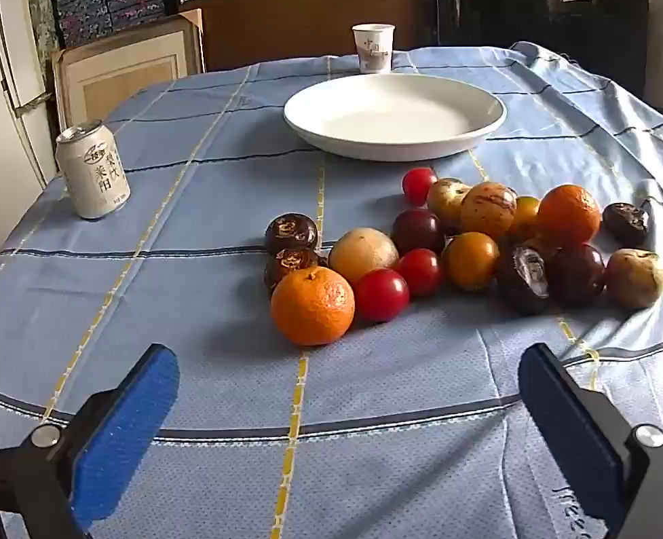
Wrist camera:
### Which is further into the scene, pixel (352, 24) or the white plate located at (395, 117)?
Pixel (352, 24) is the farther one.

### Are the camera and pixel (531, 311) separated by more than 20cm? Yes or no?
Yes

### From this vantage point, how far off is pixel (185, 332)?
Roughly 26.0cm.

